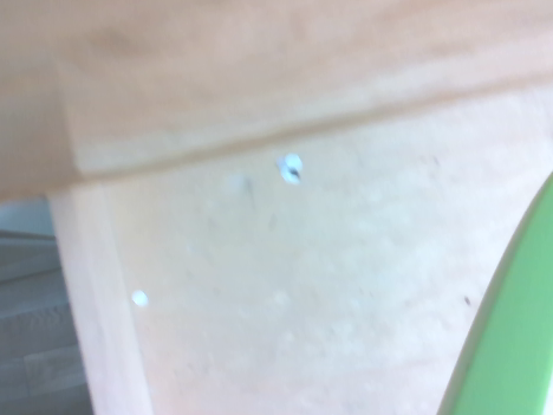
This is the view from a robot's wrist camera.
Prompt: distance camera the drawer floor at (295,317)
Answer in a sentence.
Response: I'd say 434mm.

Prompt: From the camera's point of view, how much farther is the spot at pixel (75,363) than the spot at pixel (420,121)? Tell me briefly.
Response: 863mm behind.

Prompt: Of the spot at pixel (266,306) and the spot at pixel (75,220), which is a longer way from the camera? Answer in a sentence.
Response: The spot at pixel (266,306) lies farther out.

